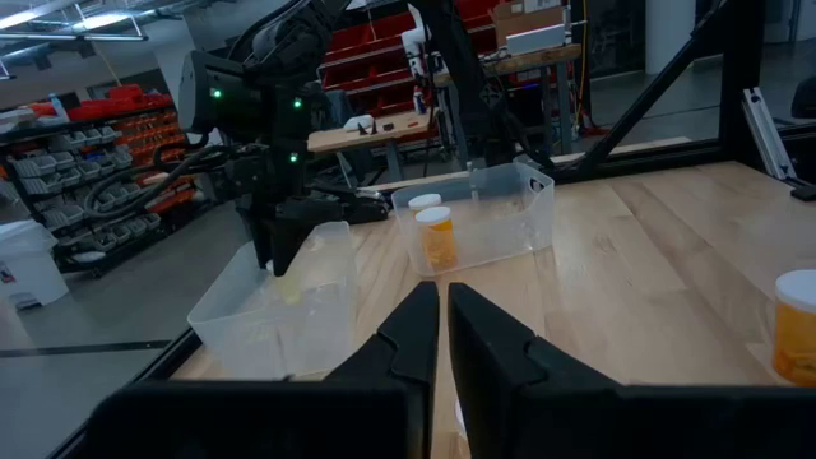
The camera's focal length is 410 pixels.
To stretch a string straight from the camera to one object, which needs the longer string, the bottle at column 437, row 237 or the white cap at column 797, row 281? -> the bottle
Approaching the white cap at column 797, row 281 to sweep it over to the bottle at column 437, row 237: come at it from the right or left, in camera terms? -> right
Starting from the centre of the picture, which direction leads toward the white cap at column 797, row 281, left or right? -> right
